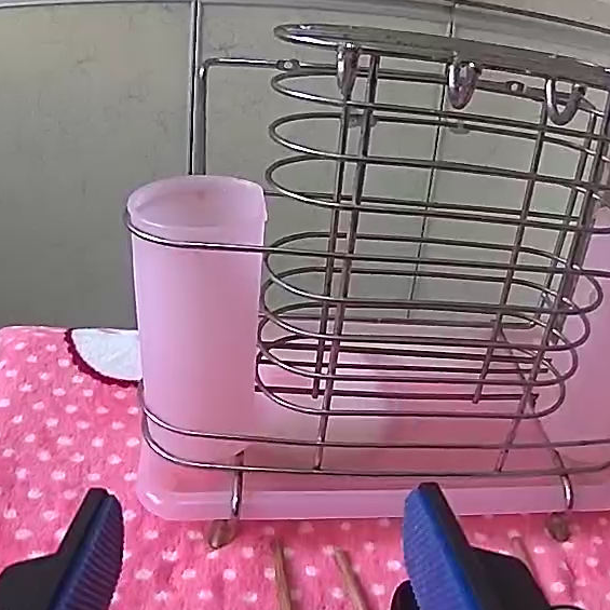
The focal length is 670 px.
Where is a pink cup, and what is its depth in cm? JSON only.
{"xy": [193, 296], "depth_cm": 27.2}
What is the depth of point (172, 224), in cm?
26.6
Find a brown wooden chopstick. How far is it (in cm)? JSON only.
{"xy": [283, 588], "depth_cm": 30.2}
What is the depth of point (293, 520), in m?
0.345
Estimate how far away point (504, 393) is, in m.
0.385
